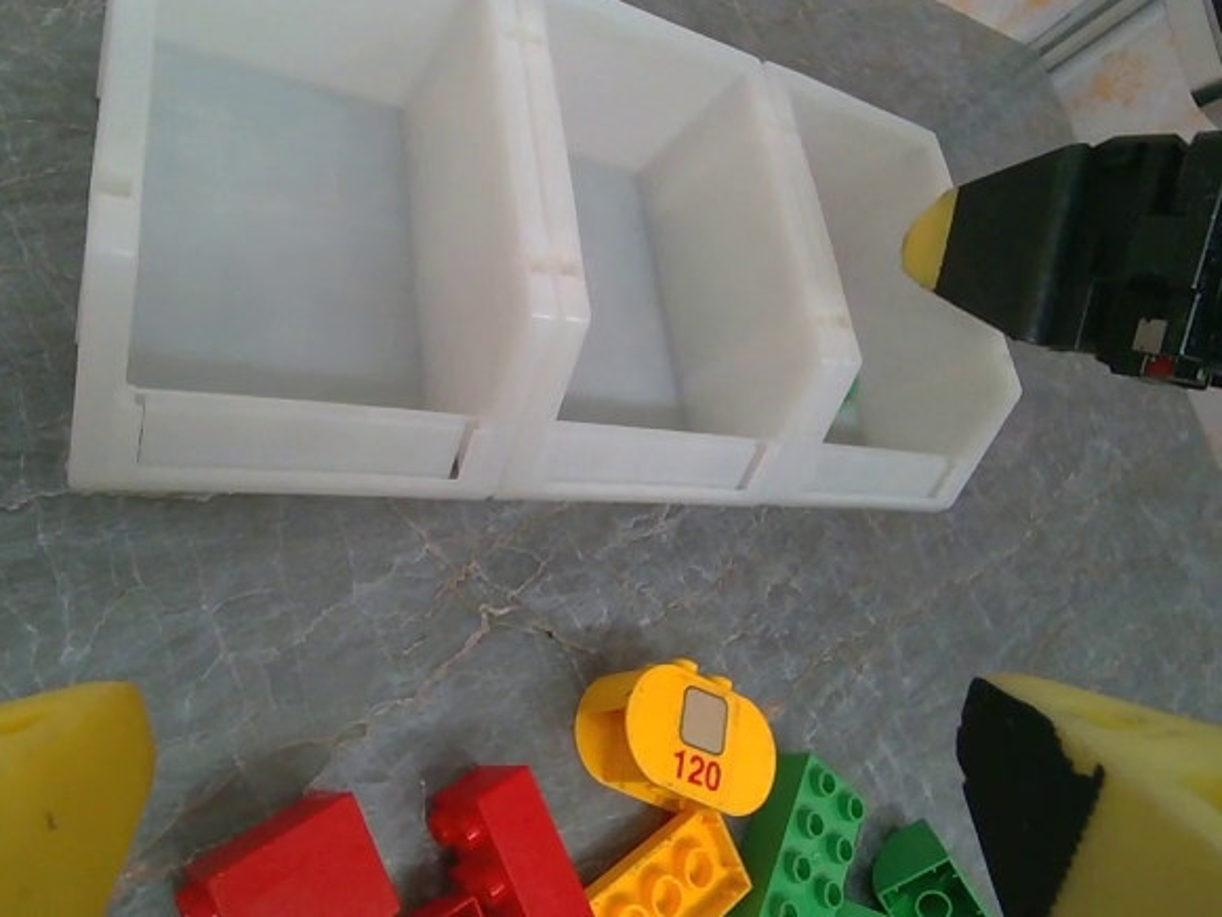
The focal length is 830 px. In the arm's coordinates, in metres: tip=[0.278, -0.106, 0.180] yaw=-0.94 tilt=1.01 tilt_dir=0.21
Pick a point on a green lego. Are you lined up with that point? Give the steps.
Green lego: at (798, 844)
Where the gripper would land if lowered straight down: (219, 767)
Error right in the picture ≈ 0.196 m
Error up in the picture ≈ -0.023 m
Picture right, in the arm's axes = (cos(yaw), sin(yaw)) = (cos(-0.94), sin(-0.94)) = (0.590, -0.808)
Picture up, in the arm's axes = (-sin(yaw), cos(yaw)) = (0.808, 0.590)
Move = error right · picture right + error up · picture up = 0.196 · (0.590, -0.808) + (-0.023) · (0.808, 0.590) = (0.097, -0.172) m
New position = tip + move = (0.278, -0.106) + (0.097, -0.172) = (0.375, -0.278) m
Distance to move = √(0.097² + (-0.172)²) = 0.197 m
Lined up (within 0.02 m)? 0.197 ≥ 0.02, so no
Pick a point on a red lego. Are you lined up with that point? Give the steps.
Red lego: at (491, 817)
Where the gripper would land if lowered straight down: (219, 767)
Error right in the picture ≈ 0.068 m
Error up in the picture ≈ -0.012 m
Picture right, in the arm's axes = (cos(yaw), sin(yaw)) = (cos(-0.94), sin(-0.94)) = (0.590, -0.808)
Picture up, in the arm's axes = (-sin(yaw), cos(yaw)) = (0.808, 0.590)
Move = error right · picture right + error up · picture up = 0.068 · (0.590, -0.808) + (-0.012) · (0.808, 0.590) = (0.030, -0.062) m
New position = tip + move = (0.278, -0.106) + (0.030, -0.062) = (0.308, -0.168) m
Distance to move = √(0.030² + (-0.062)²) = 0.069 m
Lined up (within 0.02 m)? 0.069 ≥ 0.02, so no
